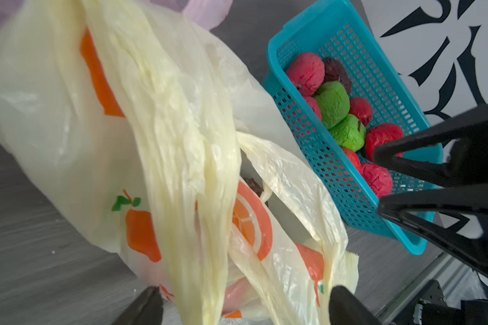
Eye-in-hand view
Q1. Looking at this frame, should the TCP go left to align with the bag @ (85, 84)? (Y/N)
A1. Y

Q2. The bag @ (85, 84) - up or down from the gripper's centerline in the wrist image?
A2. up

Q3. Along the line the hand is pointing, how far ahead of the fingertips does the bag @ (85, 84) lie?
A3. 1.6 inches

